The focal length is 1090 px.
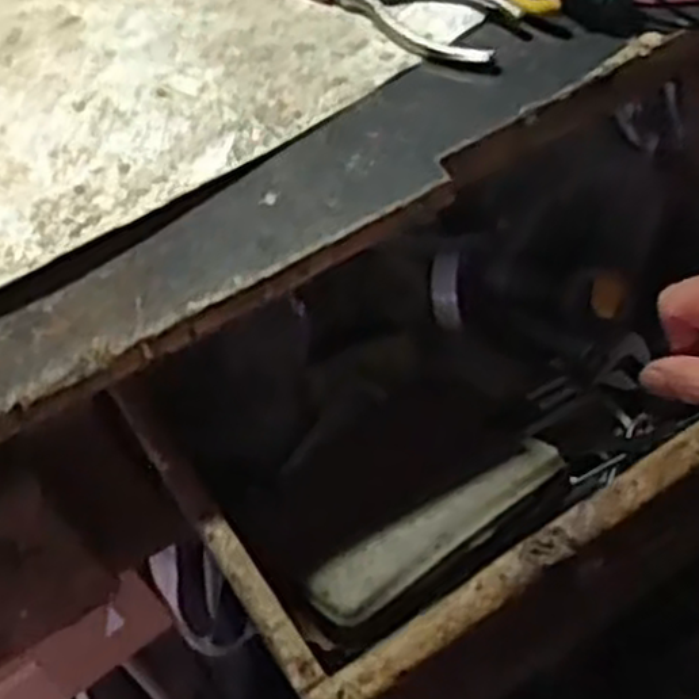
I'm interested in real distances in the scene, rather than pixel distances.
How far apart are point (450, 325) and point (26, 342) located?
26.4 centimetres

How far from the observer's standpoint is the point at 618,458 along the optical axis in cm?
59.5

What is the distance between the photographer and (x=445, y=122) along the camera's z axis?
530 mm

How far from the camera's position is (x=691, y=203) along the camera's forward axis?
0.662 m

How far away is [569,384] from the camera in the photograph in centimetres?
63.6

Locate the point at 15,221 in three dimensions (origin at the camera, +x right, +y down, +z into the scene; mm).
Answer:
(-153, -58, 521)

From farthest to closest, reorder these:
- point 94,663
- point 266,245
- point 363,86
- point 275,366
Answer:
1. point 94,663
2. point 275,366
3. point 363,86
4. point 266,245

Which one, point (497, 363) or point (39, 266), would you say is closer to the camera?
point (39, 266)

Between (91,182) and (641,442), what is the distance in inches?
12.57

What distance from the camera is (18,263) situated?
50.2 centimetres

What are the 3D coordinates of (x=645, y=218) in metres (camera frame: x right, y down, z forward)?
(0.181, -0.080, 0.658)

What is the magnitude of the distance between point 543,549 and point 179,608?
0.437m

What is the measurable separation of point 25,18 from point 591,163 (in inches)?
12.86

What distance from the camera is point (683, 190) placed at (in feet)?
2.161

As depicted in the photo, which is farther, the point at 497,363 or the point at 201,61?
the point at 497,363

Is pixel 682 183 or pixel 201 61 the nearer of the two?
pixel 201 61

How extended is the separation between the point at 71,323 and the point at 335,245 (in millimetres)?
120

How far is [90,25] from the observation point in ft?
1.987

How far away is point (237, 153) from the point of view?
528 mm

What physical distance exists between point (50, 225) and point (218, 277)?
88 millimetres

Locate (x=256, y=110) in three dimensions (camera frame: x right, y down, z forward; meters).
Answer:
(-0.044, -0.116, 0.547)

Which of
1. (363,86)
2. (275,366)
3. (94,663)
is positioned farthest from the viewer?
(94,663)

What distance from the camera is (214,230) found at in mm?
502
